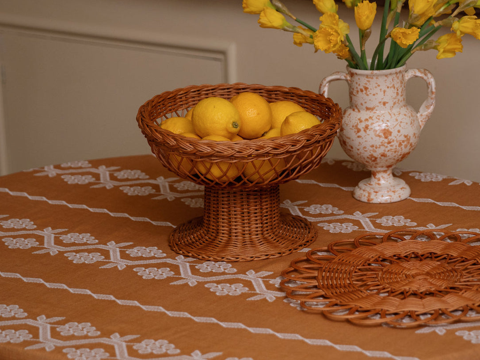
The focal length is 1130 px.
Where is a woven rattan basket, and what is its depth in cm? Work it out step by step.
Location: (240, 173)
Edge pixels: (205, 85), (271, 256)
Apparent size = sqrt((271 - 205)^2 + (256 - 85)^2) = 183 px
Physical size ≈ 25.7 cm
Depth = focal length * physical size / apparent size = 1130 * 25.7 / 183 = 158.7 cm
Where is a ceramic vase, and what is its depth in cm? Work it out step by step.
Location: (380, 127)
Edge pixels: (379, 202), (382, 70)
Apparent size = sqrt((382 - 379)^2 + (202 - 70)^2) = 132 px
Physical size ≈ 20.3 cm
Depth = focal length * physical size / apparent size = 1130 * 20.3 / 132 = 173.8 cm
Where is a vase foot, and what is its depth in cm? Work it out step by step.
Location: (381, 190)
Edge pixels: (352, 193), (409, 190)
Apparent size = sqrt((409 - 352)^2 + (193 - 190)^2) = 57 px
Physical size ≈ 9.0 cm
Depth = focal length * physical size / apparent size = 1130 * 9.0 / 57 = 178.4 cm
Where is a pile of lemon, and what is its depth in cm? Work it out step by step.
Location: (240, 127)
Edge pixels: (162, 127), (320, 122)
Apparent size = sqrt((320 - 162)^2 + (127 - 122)^2) = 158 px
Physical size ≈ 22.1 cm
Depth = focal length * physical size / apparent size = 1130 * 22.1 / 158 = 158.1 cm
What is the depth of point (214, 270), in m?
1.556
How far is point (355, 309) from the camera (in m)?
1.419
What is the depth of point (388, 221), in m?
1.709
